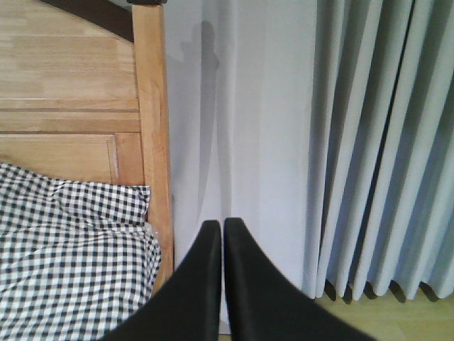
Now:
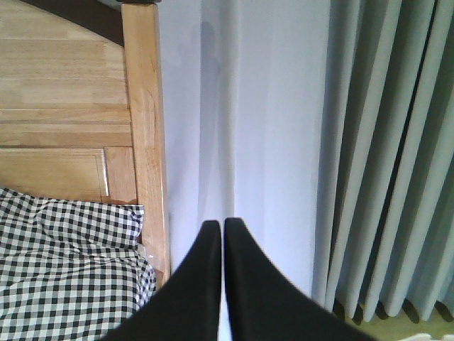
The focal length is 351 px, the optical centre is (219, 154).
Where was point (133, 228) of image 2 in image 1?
[140, 206]
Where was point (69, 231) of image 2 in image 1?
[84, 208]
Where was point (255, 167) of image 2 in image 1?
[250, 153]
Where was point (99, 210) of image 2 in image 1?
[110, 190]
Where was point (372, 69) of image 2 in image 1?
[357, 65]
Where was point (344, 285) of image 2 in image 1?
[334, 267]
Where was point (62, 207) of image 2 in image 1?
[77, 187]
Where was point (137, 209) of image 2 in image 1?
[144, 189]
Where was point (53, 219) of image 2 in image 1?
[69, 197]
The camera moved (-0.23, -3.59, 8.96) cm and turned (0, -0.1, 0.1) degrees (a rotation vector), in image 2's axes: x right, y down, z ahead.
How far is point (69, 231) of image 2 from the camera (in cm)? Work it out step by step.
Match in image 1: (84, 208)
Lens distortion: small
Corrected for the turn = (84, 208) rotated by (0, 0.1, -0.1) degrees = (85, 208)
Shift in y = 208 - 231 = -23 px
Pixels from centre = 208 - 154 = 54 px
Depth = (focal length * move down - pixels from centre * move ahead) / shift = (351 * (-3.59) - 54 * 8.96) / (-23) = (-1260.09 - 483.84) / (-23) = -1743.93 / (-23) = 75.8 cm
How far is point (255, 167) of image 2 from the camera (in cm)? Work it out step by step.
Match in image 1: (250, 153)
Lens distortion: small
Corrected for the turn = (250, 153) rotated by (0, 0.1, -0.1) degrees = (251, 153)
Shift in y = 153 - 167 = -14 px
Pixels from centre = 153 - 154 = -1 px
Depth = (focal length * move down - pixels from centre * move ahead) / shift = (351 * (-3.59) - (-1) * 8.96) / (-14) = (-1260.09 - (-8.96)) / (-14) = -1251.13 / (-14) = 89.4 cm
